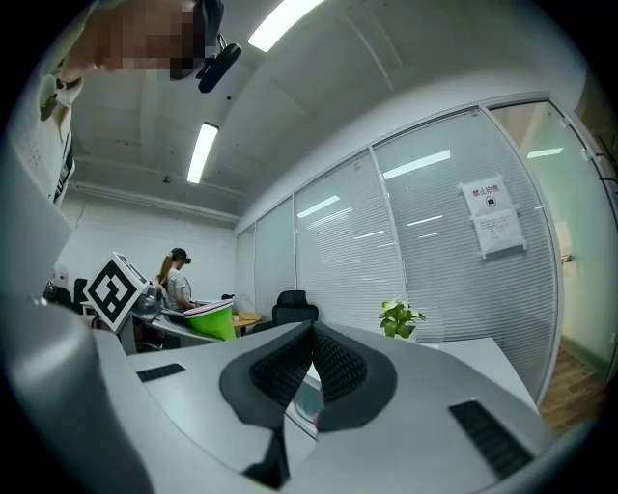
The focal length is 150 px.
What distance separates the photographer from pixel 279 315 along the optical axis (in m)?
1.468

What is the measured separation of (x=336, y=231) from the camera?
1.381 m

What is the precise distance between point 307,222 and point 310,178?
1.849ft

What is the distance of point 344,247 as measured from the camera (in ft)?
4.266

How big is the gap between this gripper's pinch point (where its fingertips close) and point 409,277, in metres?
1.055

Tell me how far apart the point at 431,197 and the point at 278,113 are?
95.51 inches

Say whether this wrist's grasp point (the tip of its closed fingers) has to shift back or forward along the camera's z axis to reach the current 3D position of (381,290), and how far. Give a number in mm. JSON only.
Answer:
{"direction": "forward", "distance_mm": 904}

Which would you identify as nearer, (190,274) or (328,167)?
(328,167)

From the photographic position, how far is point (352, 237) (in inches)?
49.26

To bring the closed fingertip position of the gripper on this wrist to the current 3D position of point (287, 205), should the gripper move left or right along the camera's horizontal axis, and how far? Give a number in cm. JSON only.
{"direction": "left", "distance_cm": 33.0}

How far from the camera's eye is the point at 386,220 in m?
1.057

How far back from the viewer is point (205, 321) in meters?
0.152

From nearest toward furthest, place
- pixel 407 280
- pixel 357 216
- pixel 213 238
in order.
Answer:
pixel 407 280 < pixel 357 216 < pixel 213 238

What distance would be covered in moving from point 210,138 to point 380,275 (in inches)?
92.90

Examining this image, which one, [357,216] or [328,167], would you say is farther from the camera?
[328,167]

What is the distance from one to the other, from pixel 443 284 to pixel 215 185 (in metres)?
3.726

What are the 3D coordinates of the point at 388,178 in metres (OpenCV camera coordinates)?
(0.653, -0.563, 1.074)

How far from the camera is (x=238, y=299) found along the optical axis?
2.868m

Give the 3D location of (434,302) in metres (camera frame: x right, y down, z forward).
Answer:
(0.801, 0.369, 0.744)

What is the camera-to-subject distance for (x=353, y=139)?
135.2 cm

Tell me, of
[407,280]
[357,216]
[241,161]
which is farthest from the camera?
[241,161]

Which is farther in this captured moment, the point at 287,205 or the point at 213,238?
the point at 213,238

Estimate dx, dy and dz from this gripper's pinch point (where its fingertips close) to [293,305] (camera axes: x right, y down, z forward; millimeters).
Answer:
(-178, 566, 1336)

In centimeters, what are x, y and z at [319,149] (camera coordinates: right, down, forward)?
(10.9, -127.9, 170.9)

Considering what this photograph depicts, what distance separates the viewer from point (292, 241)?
1.828 m

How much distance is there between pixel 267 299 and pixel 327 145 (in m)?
2.290

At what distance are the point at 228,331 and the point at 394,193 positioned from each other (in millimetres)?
1282
